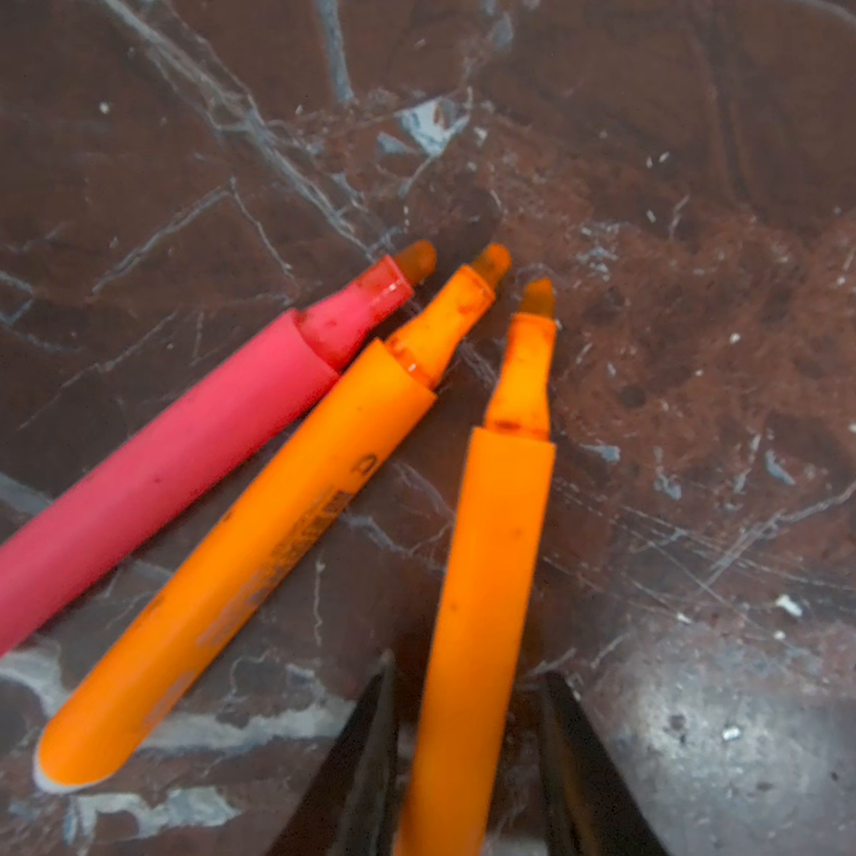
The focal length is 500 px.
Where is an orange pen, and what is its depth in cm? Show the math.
Location: (505, 485)
Edges: (447, 566), (531, 582)
Size in pixels = √((531 − 447)² + (582 − 566)²) = 86 px
Real size ≈ 1.4 cm
Depth = focal length × real size ÷ size in pixels = 500 × 1.4 ÷ 86 = 8.1 cm
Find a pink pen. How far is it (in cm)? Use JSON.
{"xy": [271, 380], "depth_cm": 8.6}
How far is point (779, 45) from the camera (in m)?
0.09
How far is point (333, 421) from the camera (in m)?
0.09
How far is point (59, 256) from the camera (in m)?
0.10
